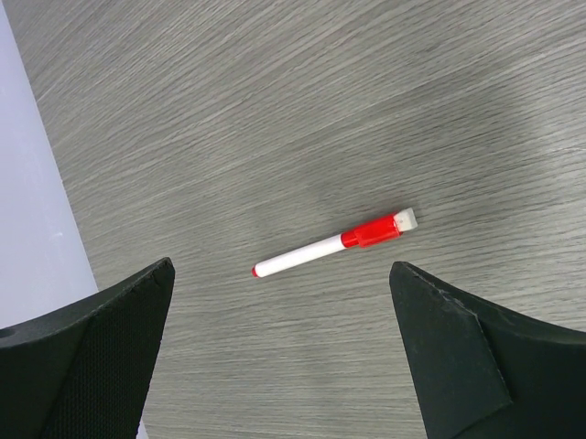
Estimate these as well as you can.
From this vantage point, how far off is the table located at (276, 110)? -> around 218mm
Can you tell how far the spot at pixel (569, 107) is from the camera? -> around 150mm
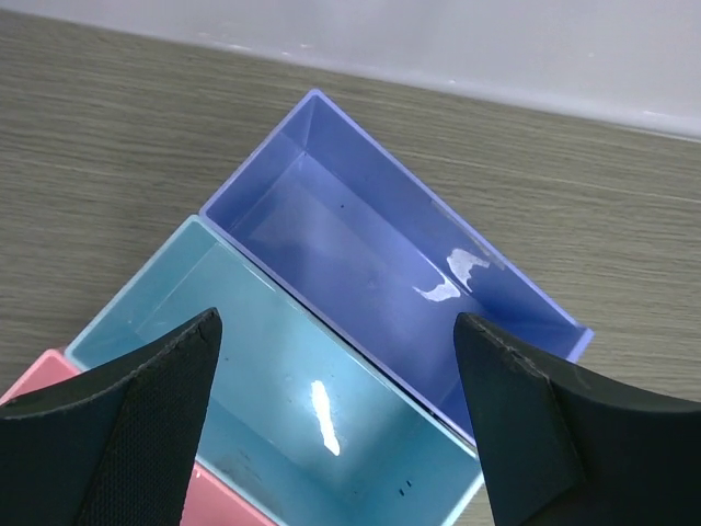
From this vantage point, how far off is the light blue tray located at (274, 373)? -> around 247mm
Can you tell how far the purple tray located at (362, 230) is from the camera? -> around 258mm
